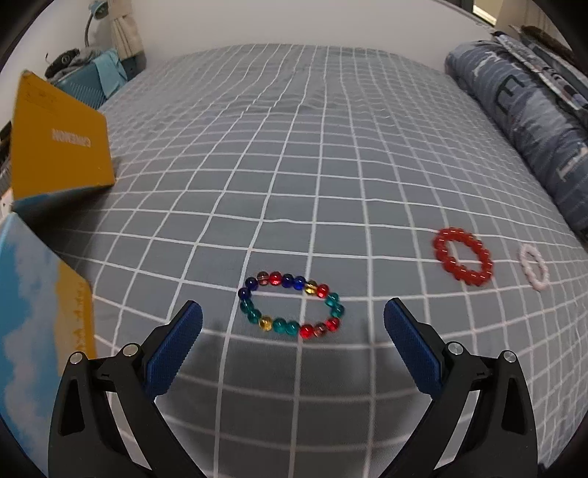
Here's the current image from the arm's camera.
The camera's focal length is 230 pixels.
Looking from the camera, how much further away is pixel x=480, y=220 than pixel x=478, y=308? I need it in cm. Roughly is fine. 7
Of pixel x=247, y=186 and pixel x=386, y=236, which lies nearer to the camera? pixel x=386, y=236
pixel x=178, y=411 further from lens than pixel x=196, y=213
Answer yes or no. no
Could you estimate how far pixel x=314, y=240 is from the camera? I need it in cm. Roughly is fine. 19
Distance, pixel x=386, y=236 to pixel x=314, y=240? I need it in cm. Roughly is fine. 7
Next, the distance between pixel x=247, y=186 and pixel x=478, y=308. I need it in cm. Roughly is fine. 27
